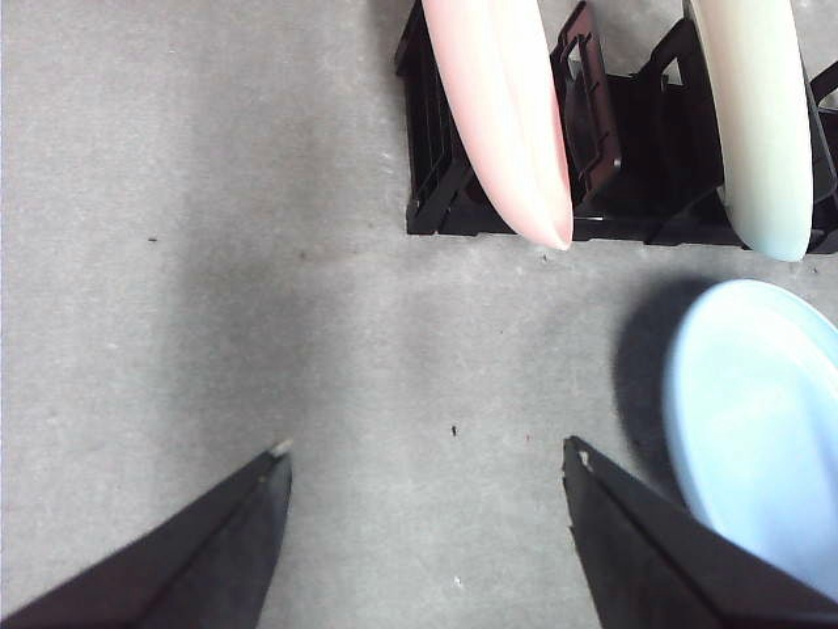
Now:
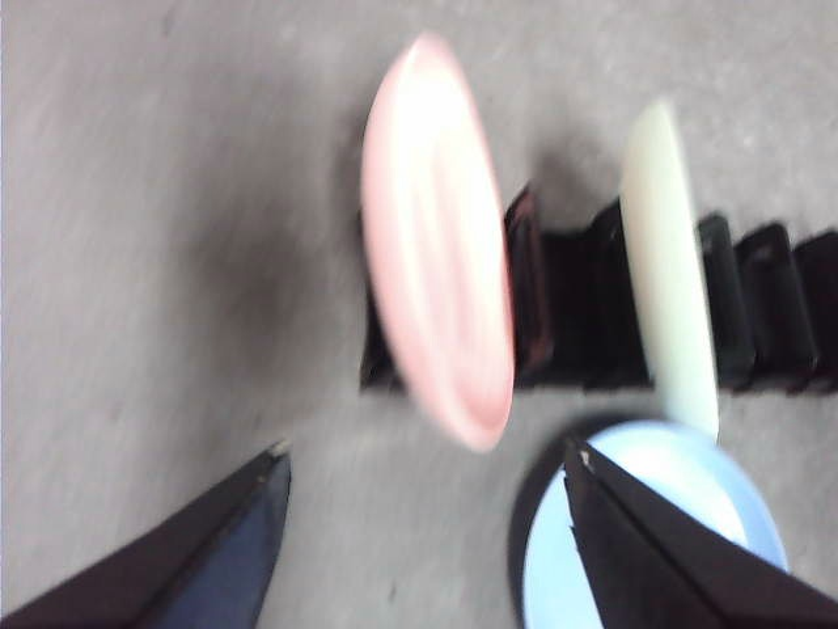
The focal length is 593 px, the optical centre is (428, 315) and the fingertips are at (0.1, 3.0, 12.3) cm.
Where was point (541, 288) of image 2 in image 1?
[603, 104]
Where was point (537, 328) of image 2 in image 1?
[600, 147]
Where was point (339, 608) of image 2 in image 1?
[398, 445]
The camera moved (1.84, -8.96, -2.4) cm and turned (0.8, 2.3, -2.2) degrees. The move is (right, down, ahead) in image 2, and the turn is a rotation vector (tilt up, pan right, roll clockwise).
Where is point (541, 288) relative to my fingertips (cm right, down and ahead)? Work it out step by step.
Same point in image 1: (603, 104)
Lens distortion: small
With the camera's turn undone = (603, 104) rotated by (-0.8, -2.3, 2.2) degrees = (584, 122)
Parallax in y = 122 − 288 = -166 px
Pixels from centre = 122 − 315 = -193 px
Depth = (focal length × move down − pixels from centre × move ahead) ÷ parallax = (593 × (-8.96) − (-193) × (-2.4)) ÷ (-166) = (-5313.28 − 463.2) ÷ (-166) = -5776.48 ÷ (-166) = 34.8 cm
Right of the camera = (x − centre x) × depth ÷ focal length = (541 − 428) × 34.8 ÷ 593 = 6.6 cm
Down from the camera = (y − centre y) × depth ÷ focal length = (288 − 315) × 34.8 ÷ 593 = -1.6 cm
Offset = (right, down, depth) − fingertips = (6.6, -1.6, 34.8) − (0.1, 3.0, 12.3) = (6.5, -4.6, 22.5) cm
Between the fingers? no
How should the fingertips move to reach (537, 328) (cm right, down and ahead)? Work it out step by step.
Same point in image 1: (600, 147)
Lens distortion: small
With the camera's turn undone = (600, 147) rotated by (-0.8, -2.3, 2.2) degrees = (580, 164)
Parallax in y = 164 − 328 = -164 px
Pixels from centre = 164 − 315 = -151 px
Depth = (focal length × move down − pixels from centre × move ahead) ÷ parallax = (593 × (-8.96) − (-151) × (-2.4)) ÷ (-164) = (-5313.28 − 362.4) ÷ (-164) = -5675.68 ÷ (-164) = 34.6 cm
Right of the camera = (x − centre x) × depth ÷ focal length = (537 − 428) × 34.6 ÷ 593 = 6.4 cm
Down from the camera = (y − centre y) × depth ÷ focal length = (328 − 315) × 34.6 ÷ 593 = 0.8 cm
Offset = (right, down, depth) − fingertips = (6.4, 0.8, 34.6) − (0.1, 3.0, 12.3) = (6.3, -2.2, 22.3) cm
Between the fingers? no
